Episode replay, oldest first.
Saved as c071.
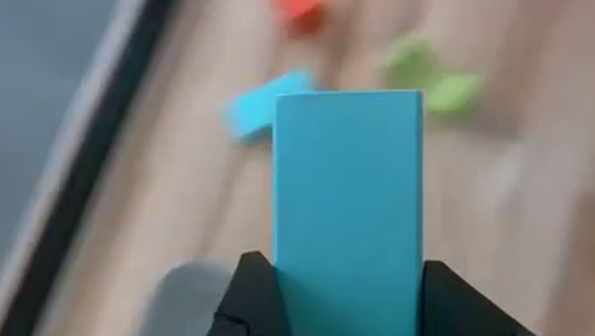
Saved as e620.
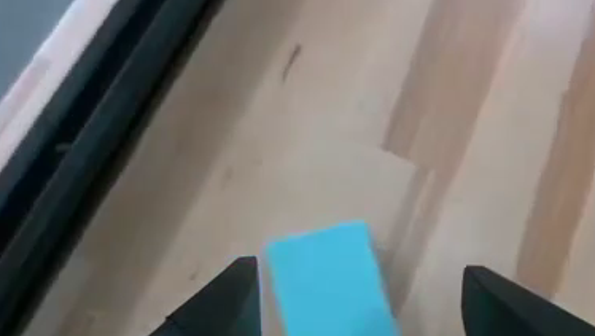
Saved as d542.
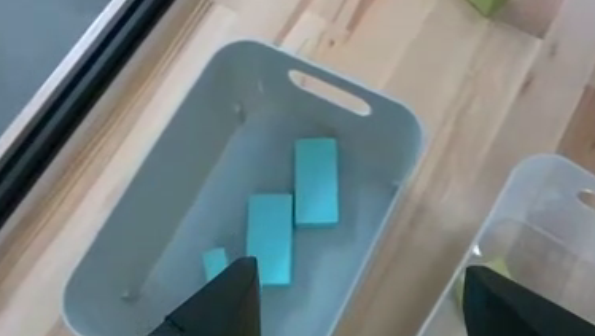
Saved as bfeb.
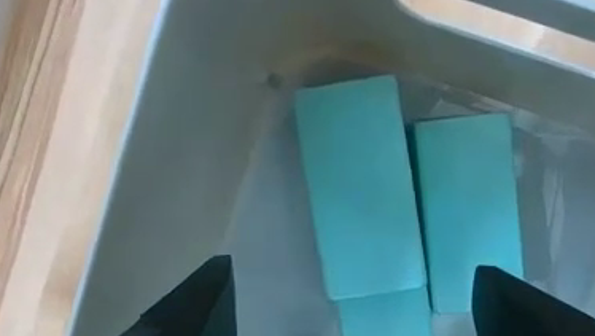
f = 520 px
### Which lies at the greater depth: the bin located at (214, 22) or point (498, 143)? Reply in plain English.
Point (498, 143) is more distant.

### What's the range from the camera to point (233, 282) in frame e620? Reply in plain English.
That's 92 millimetres.

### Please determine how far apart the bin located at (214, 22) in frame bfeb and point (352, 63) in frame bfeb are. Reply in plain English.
Straight line: 61 millimetres.

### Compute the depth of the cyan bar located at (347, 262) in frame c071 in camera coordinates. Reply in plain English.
Approximately 99 millimetres.

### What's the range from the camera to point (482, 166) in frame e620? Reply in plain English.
168 millimetres from the camera.

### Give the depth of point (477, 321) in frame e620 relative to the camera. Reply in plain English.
Maybe 90 millimetres.

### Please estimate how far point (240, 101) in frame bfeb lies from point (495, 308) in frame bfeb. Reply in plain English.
approx 94 millimetres

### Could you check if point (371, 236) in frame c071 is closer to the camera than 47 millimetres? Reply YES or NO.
NO.

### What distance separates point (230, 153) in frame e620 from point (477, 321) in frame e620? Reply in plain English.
It comes to 100 millimetres.

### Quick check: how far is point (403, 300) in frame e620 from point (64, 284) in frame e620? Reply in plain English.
My estimate is 100 millimetres.

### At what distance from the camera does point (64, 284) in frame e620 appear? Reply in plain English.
About 153 millimetres.

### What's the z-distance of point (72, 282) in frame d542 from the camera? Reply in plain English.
About 279 millimetres.

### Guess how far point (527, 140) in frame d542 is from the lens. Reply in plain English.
The camera is 372 millimetres from point (527, 140) in frame d542.

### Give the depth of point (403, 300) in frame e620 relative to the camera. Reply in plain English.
Roughly 154 millimetres from the viewpoint.

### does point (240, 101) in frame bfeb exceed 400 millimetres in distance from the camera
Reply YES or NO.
NO.

